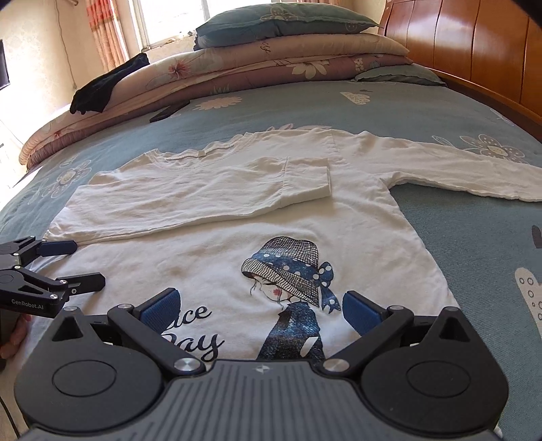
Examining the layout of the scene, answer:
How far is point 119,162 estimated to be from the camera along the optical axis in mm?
450

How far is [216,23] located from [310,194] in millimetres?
765

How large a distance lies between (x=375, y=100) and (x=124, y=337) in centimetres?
66.0

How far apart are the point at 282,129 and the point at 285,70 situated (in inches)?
21.59

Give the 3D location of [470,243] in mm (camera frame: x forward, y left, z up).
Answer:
(177, -194, -9)

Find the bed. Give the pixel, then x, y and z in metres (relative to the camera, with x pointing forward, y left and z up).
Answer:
(339, 102), at (0.520, -0.180, 0.309)

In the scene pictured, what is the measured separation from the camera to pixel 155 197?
0.319 m

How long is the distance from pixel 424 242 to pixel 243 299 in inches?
6.38

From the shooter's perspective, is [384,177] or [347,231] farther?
[384,177]

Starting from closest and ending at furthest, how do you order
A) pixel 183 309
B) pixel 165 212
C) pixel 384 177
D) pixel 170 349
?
pixel 170 349, pixel 183 309, pixel 384 177, pixel 165 212

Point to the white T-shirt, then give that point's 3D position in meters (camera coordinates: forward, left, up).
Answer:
(356, 234), at (0.208, -0.080, -0.001)

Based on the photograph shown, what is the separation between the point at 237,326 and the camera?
0.163 meters

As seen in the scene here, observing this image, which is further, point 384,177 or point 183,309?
point 384,177

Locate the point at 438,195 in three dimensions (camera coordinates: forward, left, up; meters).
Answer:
(0.230, -0.196, 0.042)

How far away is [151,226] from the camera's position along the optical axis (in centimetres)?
26.5

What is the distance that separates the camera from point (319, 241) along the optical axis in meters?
0.211

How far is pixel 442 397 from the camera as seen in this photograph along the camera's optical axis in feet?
0.120

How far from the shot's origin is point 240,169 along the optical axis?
1.052 ft

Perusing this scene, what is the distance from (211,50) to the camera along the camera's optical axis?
73.2 centimetres
